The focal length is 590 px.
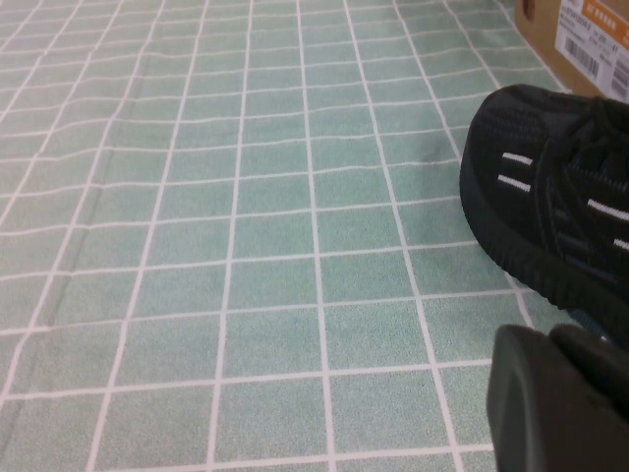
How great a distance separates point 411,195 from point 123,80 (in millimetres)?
281

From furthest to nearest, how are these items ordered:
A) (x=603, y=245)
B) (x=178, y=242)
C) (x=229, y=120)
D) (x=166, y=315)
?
(x=229, y=120)
(x=178, y=242)
(x=166, y=315)
(x=603, y=245)

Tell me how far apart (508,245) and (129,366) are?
0.188m

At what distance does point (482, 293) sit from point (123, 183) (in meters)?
0.234

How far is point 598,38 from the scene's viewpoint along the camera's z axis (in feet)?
1.270

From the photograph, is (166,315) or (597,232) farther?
(166,315)

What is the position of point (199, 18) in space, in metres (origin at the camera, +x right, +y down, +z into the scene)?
(-0.110, -0.223, 0.589)

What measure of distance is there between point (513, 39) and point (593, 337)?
457 millimetres

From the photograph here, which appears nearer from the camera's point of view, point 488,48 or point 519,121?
point 519,121

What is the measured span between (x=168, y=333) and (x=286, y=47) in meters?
0.324

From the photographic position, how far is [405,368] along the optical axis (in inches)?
10.30

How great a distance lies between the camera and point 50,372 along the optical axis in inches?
10.81

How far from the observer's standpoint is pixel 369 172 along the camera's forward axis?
374 mm

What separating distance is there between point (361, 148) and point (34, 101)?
0.898 ft

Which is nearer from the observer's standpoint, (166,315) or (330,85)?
(166,315)

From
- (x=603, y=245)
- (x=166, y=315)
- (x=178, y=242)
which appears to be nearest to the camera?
(x=603, y=245)

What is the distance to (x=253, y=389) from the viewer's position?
0.851 ft

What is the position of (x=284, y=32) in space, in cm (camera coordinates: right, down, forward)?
(-2.4, -19.3, 54.6)

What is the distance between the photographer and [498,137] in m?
0.311

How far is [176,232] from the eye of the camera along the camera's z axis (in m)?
0.344

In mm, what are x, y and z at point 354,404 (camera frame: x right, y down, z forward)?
(18, 68, 250)

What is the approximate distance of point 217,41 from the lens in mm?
542

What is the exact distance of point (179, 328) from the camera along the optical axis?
0.288 meters
